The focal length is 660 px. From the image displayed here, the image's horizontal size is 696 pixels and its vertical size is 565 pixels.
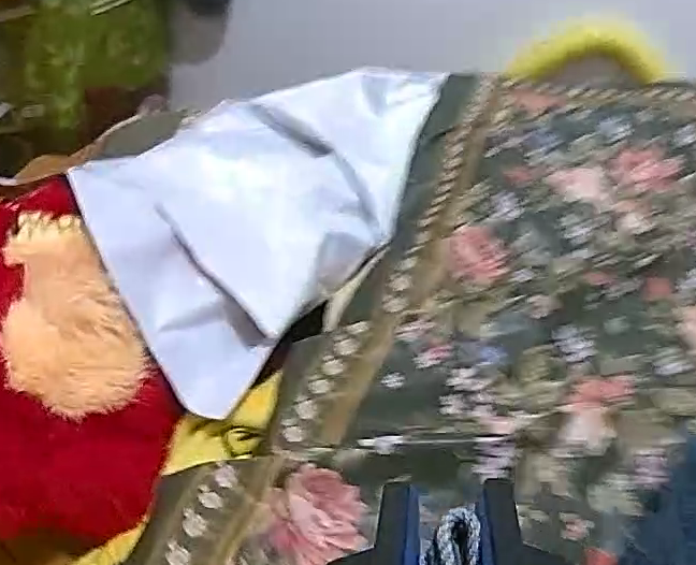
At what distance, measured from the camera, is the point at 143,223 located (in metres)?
0.453

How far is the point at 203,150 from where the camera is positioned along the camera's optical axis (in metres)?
0.538

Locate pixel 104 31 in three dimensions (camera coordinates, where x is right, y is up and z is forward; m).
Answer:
(-0.527, 0.530, 1.265)

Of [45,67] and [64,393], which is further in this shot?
[45,67]

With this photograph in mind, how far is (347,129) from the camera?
0.623 m

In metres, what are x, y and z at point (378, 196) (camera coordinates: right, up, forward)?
(0.025, 0.074, 0.561)

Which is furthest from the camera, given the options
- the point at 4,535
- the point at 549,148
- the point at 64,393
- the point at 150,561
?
the point at 549,148

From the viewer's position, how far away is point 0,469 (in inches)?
12.94

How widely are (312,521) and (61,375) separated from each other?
0.176 metres

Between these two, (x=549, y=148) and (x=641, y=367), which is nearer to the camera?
(x=641, y=367)

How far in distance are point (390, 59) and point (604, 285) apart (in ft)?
3.591

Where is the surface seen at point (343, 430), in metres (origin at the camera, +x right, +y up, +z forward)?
(-0.003, -0.080, 0.354)

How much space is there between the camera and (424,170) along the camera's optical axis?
1.871ft

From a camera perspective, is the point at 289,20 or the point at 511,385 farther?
the point at 289,20

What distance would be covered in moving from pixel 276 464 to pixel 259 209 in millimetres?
236

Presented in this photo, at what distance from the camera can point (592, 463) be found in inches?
13.13

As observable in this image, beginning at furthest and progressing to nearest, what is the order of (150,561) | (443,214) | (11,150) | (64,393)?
(11,150)
(443,214)
(64,393)
(150,561)

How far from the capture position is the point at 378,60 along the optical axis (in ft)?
4.729

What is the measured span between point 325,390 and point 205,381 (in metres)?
0.085

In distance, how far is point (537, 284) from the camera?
1.511ft

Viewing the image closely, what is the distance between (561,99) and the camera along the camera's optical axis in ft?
2.124

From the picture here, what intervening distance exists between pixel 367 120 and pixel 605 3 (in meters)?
0.872

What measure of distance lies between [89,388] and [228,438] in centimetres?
9.0
